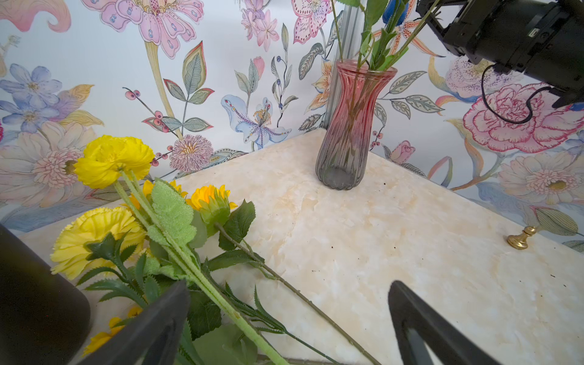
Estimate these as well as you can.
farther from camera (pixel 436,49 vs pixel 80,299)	pixel 436,49
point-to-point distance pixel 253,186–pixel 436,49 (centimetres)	50.1
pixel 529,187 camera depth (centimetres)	42.7
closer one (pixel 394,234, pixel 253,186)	pixel 394,234
